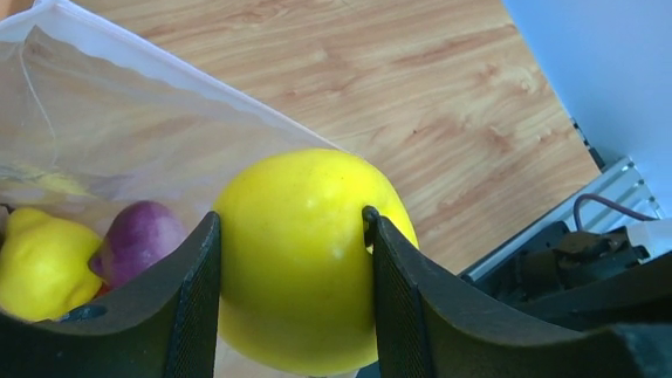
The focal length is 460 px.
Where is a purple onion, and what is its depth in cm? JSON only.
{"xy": [139, 241], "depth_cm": 29.3}
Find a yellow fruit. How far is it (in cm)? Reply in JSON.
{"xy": [297, 259], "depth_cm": 12.7}
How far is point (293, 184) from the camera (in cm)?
13.7
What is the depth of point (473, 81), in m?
0.620
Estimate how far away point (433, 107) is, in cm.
57.7
